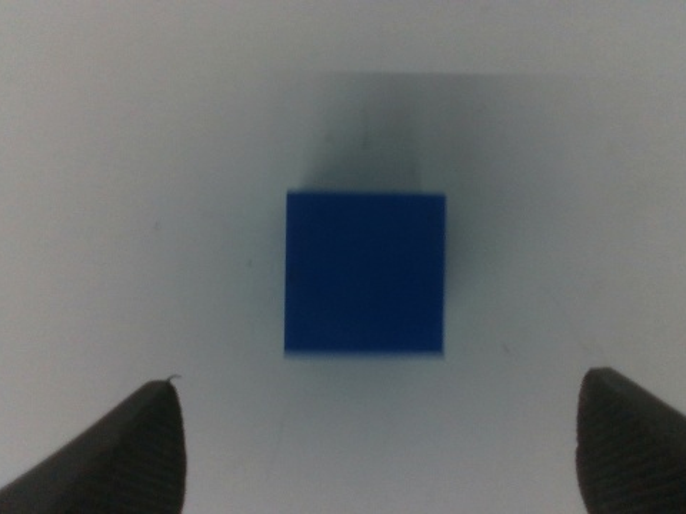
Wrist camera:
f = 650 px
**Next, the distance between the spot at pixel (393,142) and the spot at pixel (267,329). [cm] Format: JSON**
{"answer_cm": 9.0}

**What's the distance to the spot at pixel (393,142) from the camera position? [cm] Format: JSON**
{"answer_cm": 25.6}

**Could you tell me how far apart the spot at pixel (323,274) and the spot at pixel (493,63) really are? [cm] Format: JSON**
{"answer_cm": 11.7}

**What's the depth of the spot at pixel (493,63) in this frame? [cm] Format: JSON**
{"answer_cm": 25.6}

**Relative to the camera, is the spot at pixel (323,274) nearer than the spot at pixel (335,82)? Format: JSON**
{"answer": true}

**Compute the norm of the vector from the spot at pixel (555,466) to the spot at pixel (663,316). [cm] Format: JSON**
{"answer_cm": 7.5}

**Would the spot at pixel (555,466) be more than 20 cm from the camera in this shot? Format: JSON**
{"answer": true}

